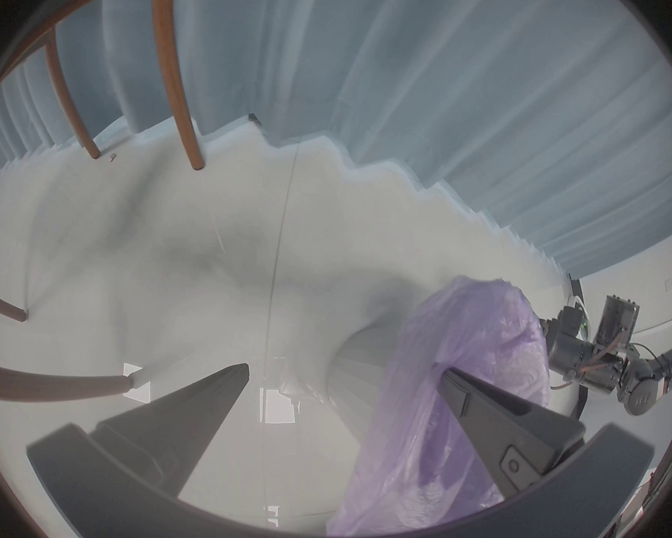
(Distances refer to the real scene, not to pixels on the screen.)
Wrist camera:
The segment joining point (286,192) and point (423,145) has a length of 37.6 centimeters.
The distance from point (439,166) to point (246,209) is 47.4 centimeters.
Between point (246,209) and point (390,177), the lens is nearest to point (246,209).
Going straight from point (390,177) to point (505,269) covers 55.2 centimeters.
Point (439,166) has a depth from the camera of 44.0 centimeters.
The camera is separated from point (286,192) by 38.8 centimeters.
Point (505,269) appears at a camera distance of 59.2 centimeters.
Given point (156,232) and point (423,145), the farther one from the lens is point (423,145).
